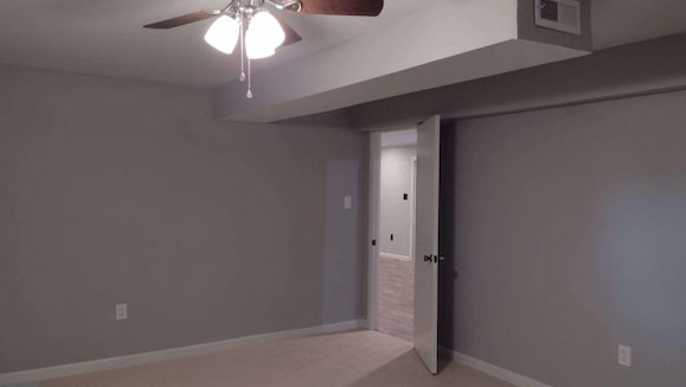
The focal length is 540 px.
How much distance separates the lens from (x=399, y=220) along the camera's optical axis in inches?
360

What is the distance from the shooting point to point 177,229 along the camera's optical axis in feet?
14.5

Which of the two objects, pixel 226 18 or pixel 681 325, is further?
pixel 681 325

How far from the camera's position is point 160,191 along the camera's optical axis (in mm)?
4323

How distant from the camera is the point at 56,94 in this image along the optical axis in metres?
3.89

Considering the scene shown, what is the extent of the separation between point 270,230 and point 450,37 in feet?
9.82

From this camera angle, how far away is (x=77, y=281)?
398 cm

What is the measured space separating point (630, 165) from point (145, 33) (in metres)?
2.85

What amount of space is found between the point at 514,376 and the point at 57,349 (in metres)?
3.28

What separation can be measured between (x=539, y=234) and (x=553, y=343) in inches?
28.7

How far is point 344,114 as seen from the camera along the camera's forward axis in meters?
5.27

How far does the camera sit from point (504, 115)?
12.9ft

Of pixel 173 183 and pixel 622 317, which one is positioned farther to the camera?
pixel 173 183

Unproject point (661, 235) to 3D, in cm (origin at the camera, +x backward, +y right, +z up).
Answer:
(-298, 178, -24)

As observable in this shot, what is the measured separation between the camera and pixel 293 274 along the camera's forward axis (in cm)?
501

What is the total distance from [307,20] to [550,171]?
196 centimetres

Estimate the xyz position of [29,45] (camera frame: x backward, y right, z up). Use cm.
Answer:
(-320, -186, 87)

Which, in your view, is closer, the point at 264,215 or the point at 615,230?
the point at 615,230

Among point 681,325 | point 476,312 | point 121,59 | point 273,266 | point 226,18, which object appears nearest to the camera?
point 226,18

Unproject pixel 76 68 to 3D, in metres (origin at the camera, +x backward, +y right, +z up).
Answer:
(-3.80, -1.87, 0.88)

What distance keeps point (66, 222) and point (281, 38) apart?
8.94 ft

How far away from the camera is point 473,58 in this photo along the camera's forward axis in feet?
7.67

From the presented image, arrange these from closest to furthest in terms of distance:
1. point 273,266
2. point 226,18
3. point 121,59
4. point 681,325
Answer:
point 226,18
point 681,325
point 121,59
point 273,266
